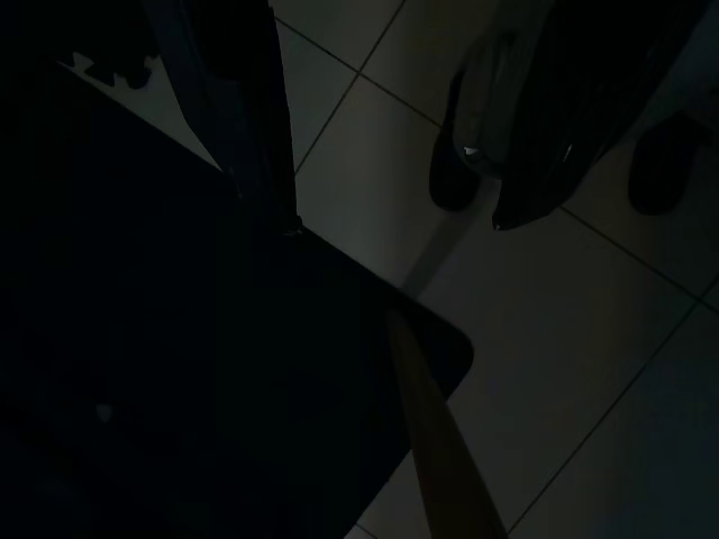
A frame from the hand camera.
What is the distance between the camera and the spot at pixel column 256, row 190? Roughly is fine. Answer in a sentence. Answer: From the lens, the spot at pixel column 256, row 190 is about 87 millimeters away.
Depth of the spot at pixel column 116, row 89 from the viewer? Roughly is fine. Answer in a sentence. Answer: The photo places the spot at pixel column 116, row 89 at a depth of 698 millimeters.
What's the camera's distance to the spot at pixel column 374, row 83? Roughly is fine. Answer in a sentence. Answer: From the viewpoint of this photo, the spot at pixel column 374, row 83 is 641 millimeters away.
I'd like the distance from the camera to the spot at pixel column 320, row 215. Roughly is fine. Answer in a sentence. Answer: Measured from the camera, the spot at pixel column 320, row 215 is 676 millimeters away.
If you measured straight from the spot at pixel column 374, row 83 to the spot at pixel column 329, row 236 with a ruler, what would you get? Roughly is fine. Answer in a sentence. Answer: The spot at pixel column 329, row 236 lies at a distance from the spot at pixel column 374, row 83 of about 230 millimeters.
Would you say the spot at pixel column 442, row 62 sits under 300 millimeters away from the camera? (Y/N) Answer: N
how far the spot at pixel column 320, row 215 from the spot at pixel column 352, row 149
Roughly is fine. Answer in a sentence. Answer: Measured point to point, the spot at pixel column 320, row 215 and the spot at pixel column 352, row 149 are 106 millimeters apart.
